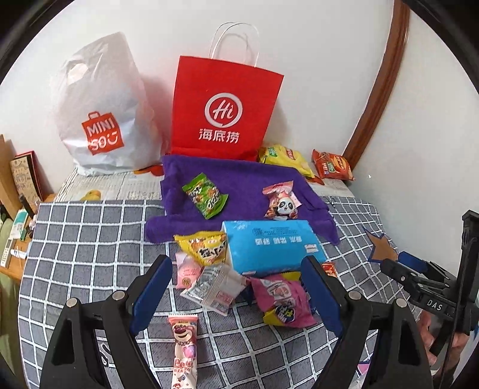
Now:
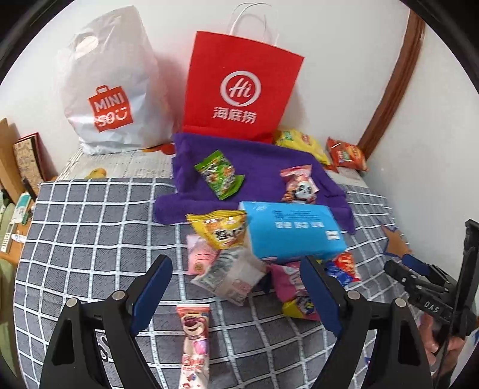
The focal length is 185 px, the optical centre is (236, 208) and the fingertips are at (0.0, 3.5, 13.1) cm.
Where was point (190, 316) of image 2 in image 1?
[180, 325]
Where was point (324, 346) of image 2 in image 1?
[308, 351]
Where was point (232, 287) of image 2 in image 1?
[216, 299]
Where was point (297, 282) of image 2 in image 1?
[274, 293]
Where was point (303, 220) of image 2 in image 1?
[281, 235]
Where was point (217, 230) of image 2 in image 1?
[201, 248]
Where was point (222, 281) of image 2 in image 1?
[207, 293]
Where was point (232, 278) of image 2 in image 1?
[216, 291]
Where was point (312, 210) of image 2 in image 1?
[290, 226]
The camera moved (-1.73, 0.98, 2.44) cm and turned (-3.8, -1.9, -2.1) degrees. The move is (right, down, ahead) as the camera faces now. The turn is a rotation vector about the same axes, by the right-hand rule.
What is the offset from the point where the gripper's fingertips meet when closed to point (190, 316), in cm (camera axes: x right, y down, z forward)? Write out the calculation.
Same point in image 1: (180, 325)
Lens distortion: too large to triangulate
Depth by eye ≈ 17.0 cm
Right of the camera ≈ -4.9 cm
Down from the camera ≈ 11.7 cm
Offset = (right, down, depth) − fingertips = (-4.9, 11.7, 17.0) − (0.0, 3.5, 13.1) = (-4.9, 8.2, 3.9) cm
Would closing now pinch that exact spot? no
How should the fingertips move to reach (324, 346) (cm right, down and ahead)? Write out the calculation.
Same point in image 1: (308, 351)
Lens distortion: too large to triangulate
Depth by eye ≈ 17.4 cm
Right of the camera ≈ 11.9 cm
Down from the camera ≈ 18.6 cm
Offset = (right, down, depth) − fingertips = (11.9, 18.6, 17.4) − (0.0, 3.5, 13.1) = (11.9, 15.1, 4.3) cm
Would closing now pinch that exact spot? no
